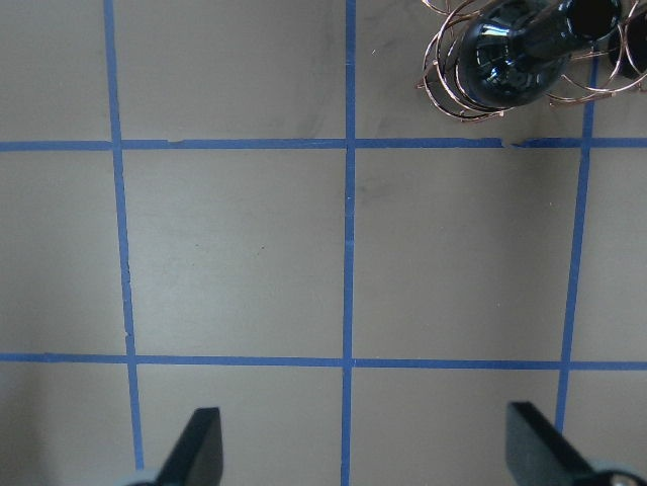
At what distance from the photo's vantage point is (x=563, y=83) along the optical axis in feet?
1.511

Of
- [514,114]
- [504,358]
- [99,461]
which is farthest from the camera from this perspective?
[99,461]

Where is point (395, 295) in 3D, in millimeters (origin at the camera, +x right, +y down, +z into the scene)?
(72, 59, 506)

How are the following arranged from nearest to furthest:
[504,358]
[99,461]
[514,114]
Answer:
[514,114] → [504,358] → [99,461]

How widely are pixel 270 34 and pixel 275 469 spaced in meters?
0.481

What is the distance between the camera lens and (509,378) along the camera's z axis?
0.518 metres

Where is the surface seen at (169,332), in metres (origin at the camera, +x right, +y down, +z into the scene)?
(-0.180, 0.104, 0.524)

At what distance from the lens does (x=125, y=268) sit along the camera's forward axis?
0.513 m

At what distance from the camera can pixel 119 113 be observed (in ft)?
1.586

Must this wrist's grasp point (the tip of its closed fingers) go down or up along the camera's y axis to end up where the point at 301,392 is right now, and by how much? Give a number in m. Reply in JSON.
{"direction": "down", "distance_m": 0.113}

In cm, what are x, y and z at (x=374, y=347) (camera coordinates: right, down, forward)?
(5.0, 11.9, 51.7)

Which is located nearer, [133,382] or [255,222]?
[255,222]

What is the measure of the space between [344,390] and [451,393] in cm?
12.0

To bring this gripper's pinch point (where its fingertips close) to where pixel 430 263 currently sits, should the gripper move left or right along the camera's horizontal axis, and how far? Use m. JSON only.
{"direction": "right", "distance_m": 0.096}

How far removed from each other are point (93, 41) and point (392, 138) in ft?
1.047

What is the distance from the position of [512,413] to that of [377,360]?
1.270ft

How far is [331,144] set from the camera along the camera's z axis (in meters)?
0.480

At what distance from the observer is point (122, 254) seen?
1.674 feet

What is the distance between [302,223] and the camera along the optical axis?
1.627 ft

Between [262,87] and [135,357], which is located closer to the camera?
[262,87]

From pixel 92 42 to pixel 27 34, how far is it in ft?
0.224

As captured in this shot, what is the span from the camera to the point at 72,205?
503 mm

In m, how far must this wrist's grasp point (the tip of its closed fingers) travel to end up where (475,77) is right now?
0.244

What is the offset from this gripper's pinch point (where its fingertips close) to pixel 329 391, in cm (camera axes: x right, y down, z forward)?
(-1.1, 11.1, 36.9)

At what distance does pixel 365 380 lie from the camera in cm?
52.5

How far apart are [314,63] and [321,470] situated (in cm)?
45.4
